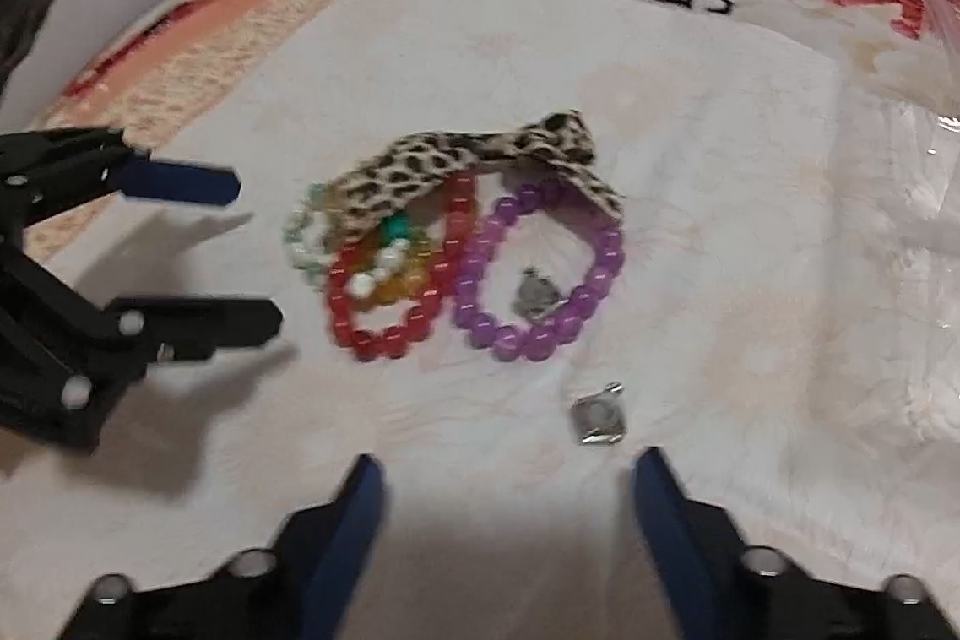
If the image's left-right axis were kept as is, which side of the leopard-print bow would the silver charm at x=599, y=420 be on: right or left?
right
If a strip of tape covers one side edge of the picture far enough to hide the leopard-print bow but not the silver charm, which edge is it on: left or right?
left
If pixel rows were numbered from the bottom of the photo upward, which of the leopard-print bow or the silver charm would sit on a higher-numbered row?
the leopard-print bow
